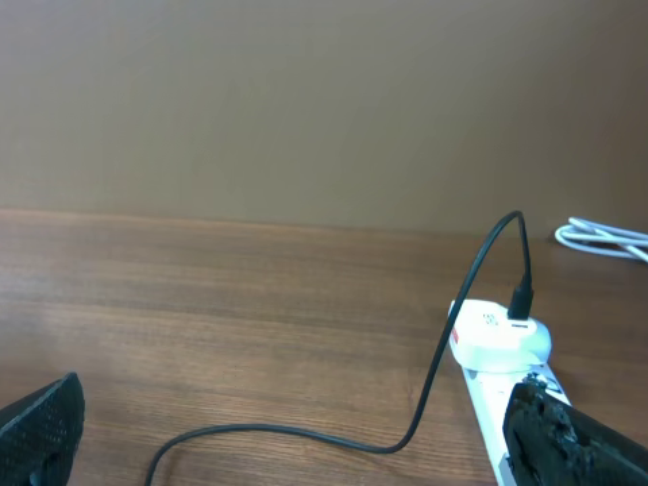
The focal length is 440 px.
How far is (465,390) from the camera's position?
0.361 m

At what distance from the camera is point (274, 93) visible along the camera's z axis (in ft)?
1.853

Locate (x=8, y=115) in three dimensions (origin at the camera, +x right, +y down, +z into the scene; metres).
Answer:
(-0.443, -0.179, 0.582)

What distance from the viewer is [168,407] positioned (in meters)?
0.323

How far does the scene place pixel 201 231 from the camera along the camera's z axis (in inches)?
23.85

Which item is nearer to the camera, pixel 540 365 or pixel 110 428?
pixel 110 428

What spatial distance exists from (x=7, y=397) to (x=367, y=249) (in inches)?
16.40

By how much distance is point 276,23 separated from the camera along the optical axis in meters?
0.528

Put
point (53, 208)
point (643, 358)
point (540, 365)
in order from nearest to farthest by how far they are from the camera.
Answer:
point (540, 365) < point (643, 358) < point (53, 208)

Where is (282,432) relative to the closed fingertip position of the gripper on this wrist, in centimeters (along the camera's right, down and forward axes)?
(-2.3, 10.0, 21.6)

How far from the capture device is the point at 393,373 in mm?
373

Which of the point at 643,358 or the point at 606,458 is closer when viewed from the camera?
the point at 606,458

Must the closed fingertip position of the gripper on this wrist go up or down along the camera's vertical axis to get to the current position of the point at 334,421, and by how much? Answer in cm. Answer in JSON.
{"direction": "down", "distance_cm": 9.7}

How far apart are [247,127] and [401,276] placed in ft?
0.923

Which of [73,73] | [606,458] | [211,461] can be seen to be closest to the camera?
[606,458]

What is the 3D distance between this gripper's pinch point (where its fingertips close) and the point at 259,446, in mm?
233

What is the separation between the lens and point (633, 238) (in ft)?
2.051

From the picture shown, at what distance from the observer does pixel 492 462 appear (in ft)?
0.984

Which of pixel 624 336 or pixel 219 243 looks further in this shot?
pixel 219 243

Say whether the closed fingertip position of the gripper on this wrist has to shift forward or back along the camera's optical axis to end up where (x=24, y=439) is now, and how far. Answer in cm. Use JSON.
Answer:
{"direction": "back", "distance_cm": 2.3}

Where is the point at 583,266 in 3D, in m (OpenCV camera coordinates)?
(0.329, 0.030, 0.576)

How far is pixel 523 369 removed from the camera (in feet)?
1.114

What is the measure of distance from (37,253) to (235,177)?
0.895 feet

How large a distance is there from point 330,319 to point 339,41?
33.8 cm

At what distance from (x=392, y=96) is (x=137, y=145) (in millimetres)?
354

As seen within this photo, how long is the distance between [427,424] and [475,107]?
0.408 m

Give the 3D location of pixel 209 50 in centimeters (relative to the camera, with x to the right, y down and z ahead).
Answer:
(-14.4, -24.3, 54.2)
